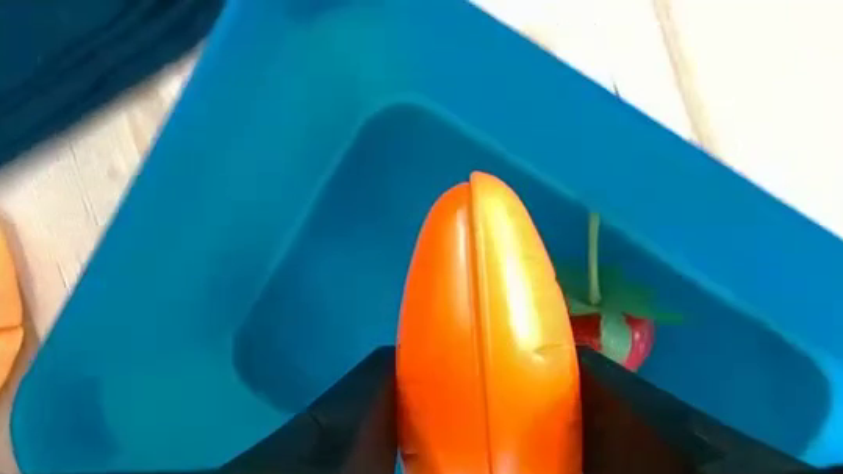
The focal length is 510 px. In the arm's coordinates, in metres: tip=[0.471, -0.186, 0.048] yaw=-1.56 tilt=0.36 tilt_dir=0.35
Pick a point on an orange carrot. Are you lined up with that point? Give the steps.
Orange carrot: at (488, 368)
Going straight down, the gripper lands at: (490, 368)
Offset right in the picture ≈ 0.001 m
Offset up in the picture ≈ 0.006 m
Picture right, in the arm's axes = (cos(yaw), sin(yaw)) = (cos(-1.56), sin(-1.56)) = (0.011, -1.000)
Picture up, in the arm's axes = (-sin(yaw), cos(yaw)) = (1.000, 0.011)
Move = offset right × picture right + offset up × picture up = 0.001 × (0.011, -1.000) + 0.006 × (1.000, 0.011) = (0.006, -0.001) m
New position = tip + move = (0.471, -0.186) + (0.006, -0.001) = (0.477, -0.187) m
Distance to move = √(0.006² + (-0.001)²) = 0.006 m
Lined up (within 0.02 m)? 0.006 < 0.02, so yes
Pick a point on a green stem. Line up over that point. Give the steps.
Green stem: at (613, 332)
Going straight down, the gripper lands at: (490, 368)
Offset right in the picture ≈ 0.032 m
Offset up in the picture ≈ 0.005 m
Picture right, in the arm's axes = (cos(yaw), sin(yaw)) = (cos(-1.56), sin(-1.56)) = (0.011, -1.000)
Picture up, in the arm's axes = (-sin(yaw), cos(yaw)) = (1.000, 0.011)
Move = offset right × picture right + offset up × picture up = 0.032 × (0.011, -1.000) + 0.005 × (1.000, 0.011) = (0.005, -0.032) m
New position = tip + move = (0.471, -0.186) + (0.005, -0.032) = (0.476, -0.218) m
Distance to move = √(0.005² + (-0.032)²) = 0.032 m
Lined up before moving (within 0.02 m)? 0.032 ≥ 0.02, so no
